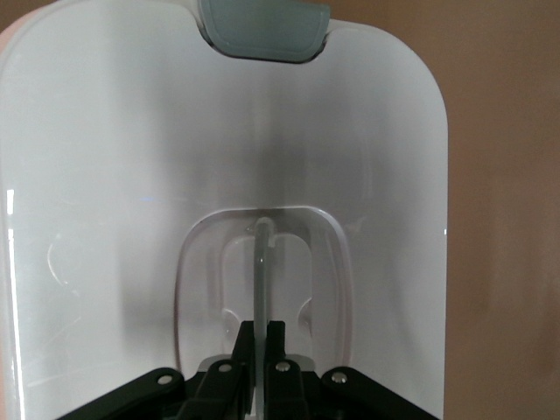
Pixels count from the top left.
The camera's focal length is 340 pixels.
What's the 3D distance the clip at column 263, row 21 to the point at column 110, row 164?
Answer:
The distance separating the clip at column 263, row 21 and the point at column 110, row 164 is roughly 4 in.
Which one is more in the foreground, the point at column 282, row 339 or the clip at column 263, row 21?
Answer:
In the depth comparison of the point at column 282, row 339 and the clip at column 263, row 21, the closer one is the point at column 282, row 339.
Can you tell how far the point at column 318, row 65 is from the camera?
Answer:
The image puts the point at column 318, row 65 at a depth of 7 in.
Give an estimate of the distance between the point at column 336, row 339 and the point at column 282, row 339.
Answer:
The real-world distance between the point at column 336, row 339 and the point at column 282, row 339 is approximately 3 in.
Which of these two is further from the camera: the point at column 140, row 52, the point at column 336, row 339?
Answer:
Out of the point at column 140, row 52 and the point at column 336, row 339, the one further from the camera is the point at column 336, row 339.
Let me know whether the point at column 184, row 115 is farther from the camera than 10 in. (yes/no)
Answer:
no
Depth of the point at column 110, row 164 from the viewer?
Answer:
The distance between the lens and the point at column 110, row 164 is 7 in.
